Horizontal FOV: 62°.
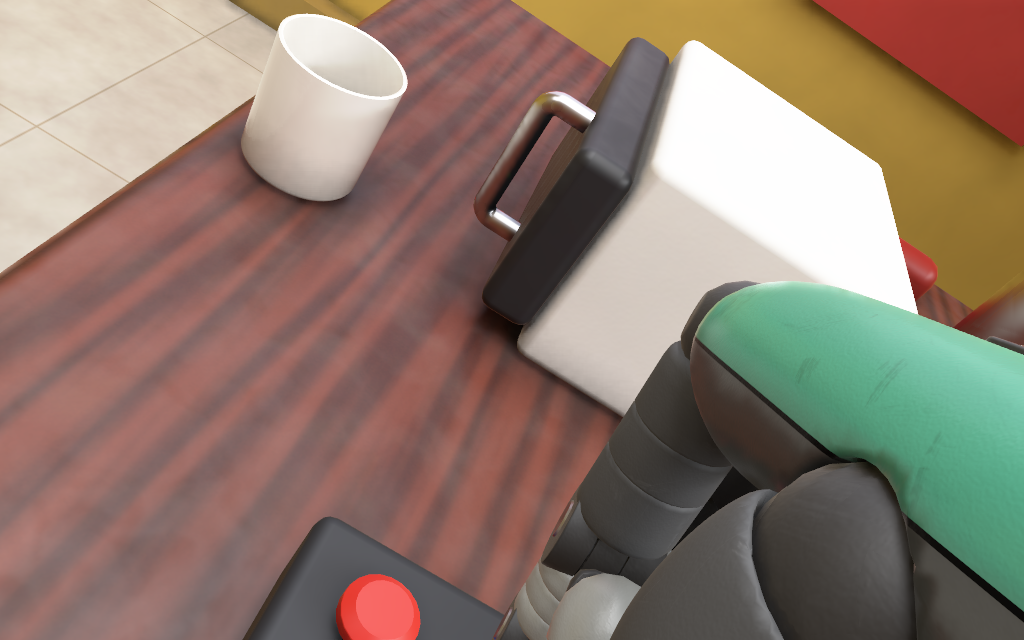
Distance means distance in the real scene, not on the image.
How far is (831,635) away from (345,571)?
294 millimetres

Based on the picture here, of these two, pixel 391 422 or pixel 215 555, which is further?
pixel 391 422

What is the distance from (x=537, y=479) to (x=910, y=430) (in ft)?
1.464

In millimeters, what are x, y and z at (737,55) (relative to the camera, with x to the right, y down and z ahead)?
(557, -653, 2099)

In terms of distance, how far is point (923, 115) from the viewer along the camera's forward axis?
2070 mm

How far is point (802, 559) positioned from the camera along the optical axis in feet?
0.295

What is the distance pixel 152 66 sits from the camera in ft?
6.273

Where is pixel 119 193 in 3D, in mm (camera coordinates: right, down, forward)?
(-242, -78, 524)

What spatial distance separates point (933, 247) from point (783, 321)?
2.383 meters

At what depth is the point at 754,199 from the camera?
1.707 feet

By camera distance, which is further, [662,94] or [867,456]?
[662,94]

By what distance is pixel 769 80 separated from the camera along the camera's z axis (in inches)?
83.21

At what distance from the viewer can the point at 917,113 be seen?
2.071m

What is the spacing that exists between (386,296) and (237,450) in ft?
0.555

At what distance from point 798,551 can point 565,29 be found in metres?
2.216

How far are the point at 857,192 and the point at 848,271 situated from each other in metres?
0.140

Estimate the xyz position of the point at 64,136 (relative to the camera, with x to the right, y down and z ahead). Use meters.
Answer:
(-0.860, -0.353, 1.633)

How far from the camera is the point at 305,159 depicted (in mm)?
570

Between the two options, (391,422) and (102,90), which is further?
(102,90)

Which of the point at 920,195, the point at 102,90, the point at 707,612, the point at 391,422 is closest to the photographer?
the point at 707,612

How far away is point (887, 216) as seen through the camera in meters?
0.627

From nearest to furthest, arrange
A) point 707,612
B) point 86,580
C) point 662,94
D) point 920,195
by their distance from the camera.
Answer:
point 707,612 → point 86,580 → point 662,94 → point 920,195

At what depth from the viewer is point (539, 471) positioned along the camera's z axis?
1.750ft
